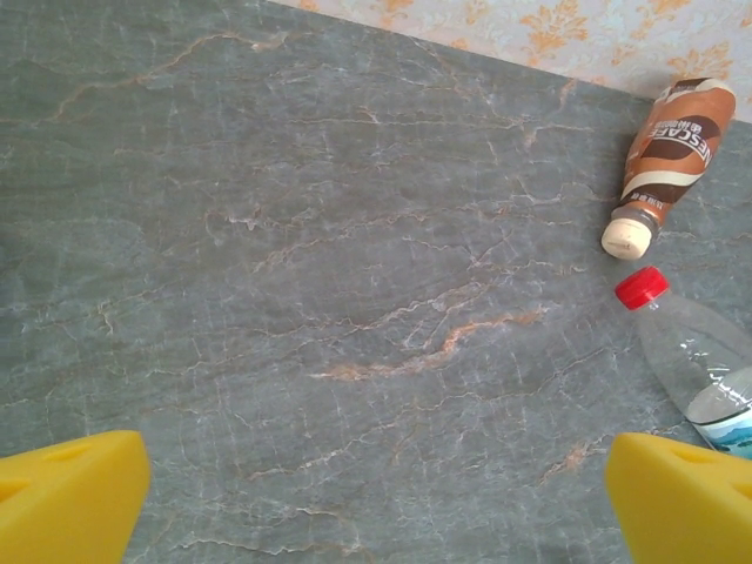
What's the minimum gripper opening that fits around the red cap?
2.1 cm
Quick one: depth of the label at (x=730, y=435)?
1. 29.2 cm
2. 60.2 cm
1.
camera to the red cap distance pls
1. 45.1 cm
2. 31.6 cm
2.
